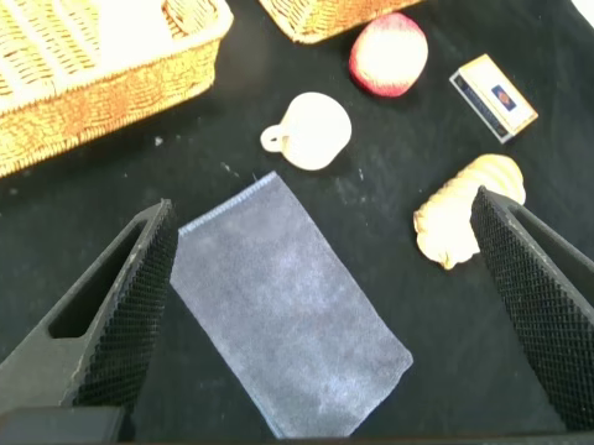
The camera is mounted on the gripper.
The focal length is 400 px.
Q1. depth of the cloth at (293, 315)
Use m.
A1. The cloth at (293, 315) lies at roughly 0.281 m from the camera.

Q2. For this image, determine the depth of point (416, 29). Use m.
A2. In camera coordinates, point (416, 29) has a depth of 0.368 m.

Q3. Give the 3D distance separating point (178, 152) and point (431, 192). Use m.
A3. The estimated distance from point (431, 192) to point (178, 152) is 0.235 m.

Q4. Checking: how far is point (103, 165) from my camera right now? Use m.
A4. The camera's distance to point (103, 165) comes out to 0.281 m.

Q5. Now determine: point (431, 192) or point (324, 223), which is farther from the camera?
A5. Of point (431, 192) and point (324, 223), the more remote from the camera is point (431, 192).

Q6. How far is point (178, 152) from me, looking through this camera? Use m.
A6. Point (178, 152) has a depth from the camera of 0.306 m.

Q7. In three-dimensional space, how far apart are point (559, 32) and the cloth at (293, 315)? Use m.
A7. The 3D distance between point (559, 32) and the cloth at (293, 315) comes to 0.604 m.

